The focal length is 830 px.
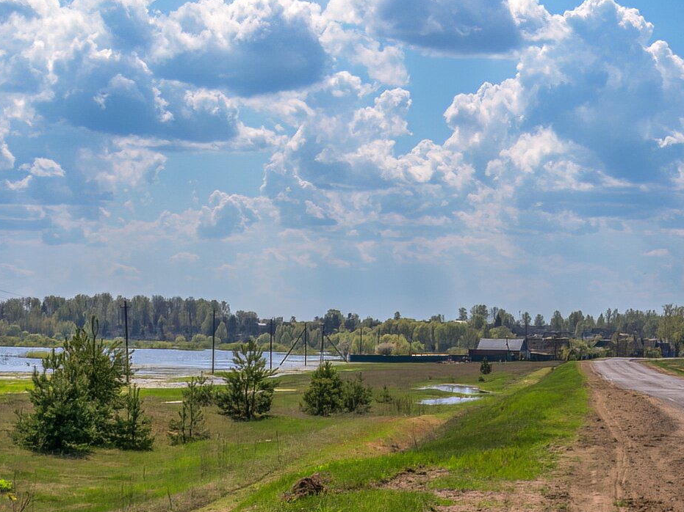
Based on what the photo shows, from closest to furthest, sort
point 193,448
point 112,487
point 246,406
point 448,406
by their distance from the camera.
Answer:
point 112,487, point 193,448, point 246,406, point 448,406

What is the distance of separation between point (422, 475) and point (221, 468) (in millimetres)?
11777

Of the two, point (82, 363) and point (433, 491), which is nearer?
point (433, 491)

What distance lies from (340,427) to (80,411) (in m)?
12.7

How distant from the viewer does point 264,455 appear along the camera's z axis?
31.2m

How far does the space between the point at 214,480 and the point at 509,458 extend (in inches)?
385

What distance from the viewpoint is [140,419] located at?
1558 inches

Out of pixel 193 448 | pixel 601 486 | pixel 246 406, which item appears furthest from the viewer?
pixel 246 406

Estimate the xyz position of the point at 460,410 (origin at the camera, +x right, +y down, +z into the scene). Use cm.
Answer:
(736, 964, 5206)

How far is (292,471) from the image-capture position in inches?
1025

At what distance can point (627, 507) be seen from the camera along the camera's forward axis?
14048 mm

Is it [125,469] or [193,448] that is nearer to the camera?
[125,469]

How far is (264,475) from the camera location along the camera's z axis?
25678 millimetres

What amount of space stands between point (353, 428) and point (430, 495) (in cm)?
2415

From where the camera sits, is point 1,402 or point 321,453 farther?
point 1,402

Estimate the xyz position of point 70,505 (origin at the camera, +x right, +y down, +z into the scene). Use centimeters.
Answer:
(-730, 672, 2212)

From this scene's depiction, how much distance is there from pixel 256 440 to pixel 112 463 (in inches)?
334

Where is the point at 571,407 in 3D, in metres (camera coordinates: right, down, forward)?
(8.99, 5.94, 32.83)

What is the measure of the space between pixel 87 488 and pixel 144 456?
827cm

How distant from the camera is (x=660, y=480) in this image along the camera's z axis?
16399mm

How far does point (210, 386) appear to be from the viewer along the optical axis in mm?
53871

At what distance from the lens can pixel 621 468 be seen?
17941 mm

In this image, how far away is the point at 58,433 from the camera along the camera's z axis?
108 feet
